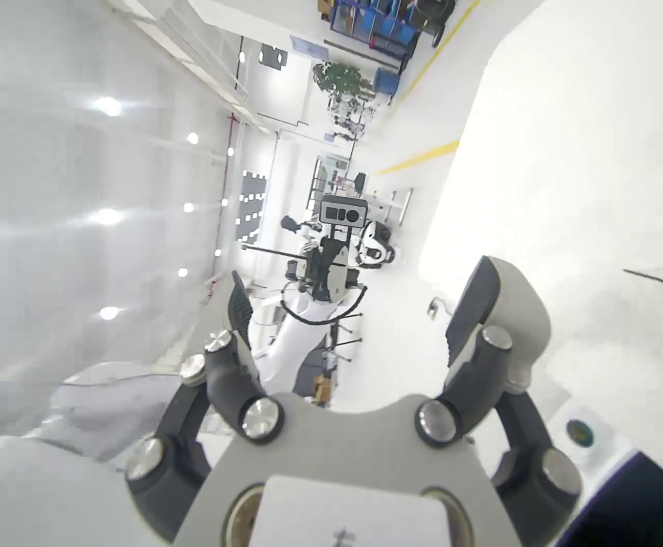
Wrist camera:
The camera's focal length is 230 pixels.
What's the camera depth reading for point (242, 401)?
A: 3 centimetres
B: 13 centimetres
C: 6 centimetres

C: 6 centimetres

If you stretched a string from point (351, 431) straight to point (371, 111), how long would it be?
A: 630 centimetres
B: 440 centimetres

A: 630 centimetres

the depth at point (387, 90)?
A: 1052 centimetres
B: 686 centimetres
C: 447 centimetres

C: 447 centimetres

